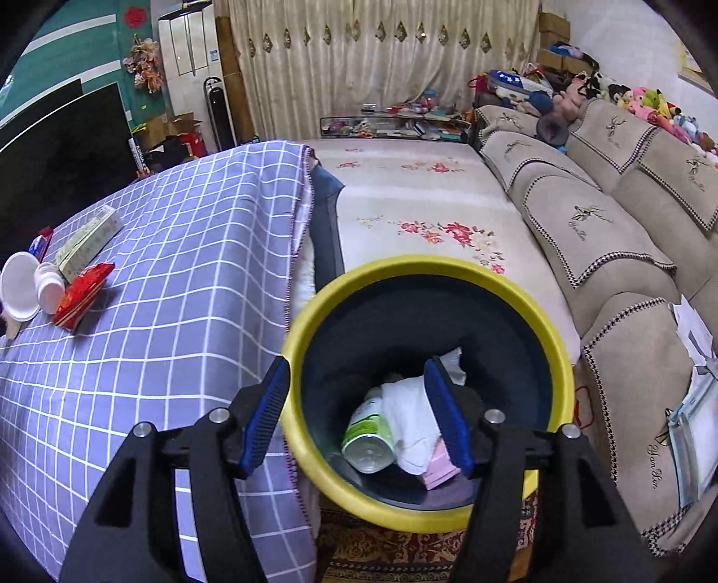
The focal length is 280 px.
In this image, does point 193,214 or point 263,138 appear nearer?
point 193,214

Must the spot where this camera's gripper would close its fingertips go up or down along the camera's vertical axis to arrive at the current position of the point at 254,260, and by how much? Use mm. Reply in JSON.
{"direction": "up", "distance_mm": 65}

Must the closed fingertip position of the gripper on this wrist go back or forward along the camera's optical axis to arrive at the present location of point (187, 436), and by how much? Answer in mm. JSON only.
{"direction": "back", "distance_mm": 64}

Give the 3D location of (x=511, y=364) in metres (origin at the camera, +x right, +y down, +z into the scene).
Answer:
(0.150, 0.068, 0.230)

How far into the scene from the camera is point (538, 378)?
191 mm

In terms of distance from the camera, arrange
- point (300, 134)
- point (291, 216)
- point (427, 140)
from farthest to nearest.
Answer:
point (300, 134), point (427, 140), point (291, 216)

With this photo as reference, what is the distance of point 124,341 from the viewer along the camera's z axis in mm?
148

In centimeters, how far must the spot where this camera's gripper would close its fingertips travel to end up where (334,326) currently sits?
11.6

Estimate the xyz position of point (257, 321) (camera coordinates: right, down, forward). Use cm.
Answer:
(-7.5, 2.0, 19.9)

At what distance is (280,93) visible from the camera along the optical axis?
6.637 feet

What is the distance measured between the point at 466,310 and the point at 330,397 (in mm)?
160

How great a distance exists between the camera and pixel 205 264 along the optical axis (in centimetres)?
19.5

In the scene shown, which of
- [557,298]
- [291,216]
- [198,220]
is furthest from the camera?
[557,298]

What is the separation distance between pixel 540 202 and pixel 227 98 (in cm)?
230.9

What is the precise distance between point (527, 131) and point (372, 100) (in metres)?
1.45

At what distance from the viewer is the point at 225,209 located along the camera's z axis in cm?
24.9

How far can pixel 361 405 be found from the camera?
31.4cm

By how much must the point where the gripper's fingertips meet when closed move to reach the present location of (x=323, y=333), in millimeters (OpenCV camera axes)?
(-29, -3, 101)

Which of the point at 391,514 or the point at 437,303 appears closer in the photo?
the point at 391,514

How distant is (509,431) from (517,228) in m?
1.26

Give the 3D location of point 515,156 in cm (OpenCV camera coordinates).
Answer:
(82.3, -71.1, 112.5)

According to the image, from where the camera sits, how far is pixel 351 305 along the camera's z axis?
249 mm

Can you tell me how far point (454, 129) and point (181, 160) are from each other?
7.140ft

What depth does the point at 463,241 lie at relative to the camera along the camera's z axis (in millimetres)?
1016

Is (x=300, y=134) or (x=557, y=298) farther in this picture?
(x=300, y=134)

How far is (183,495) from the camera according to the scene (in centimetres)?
8.9

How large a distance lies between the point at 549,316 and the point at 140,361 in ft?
3.23
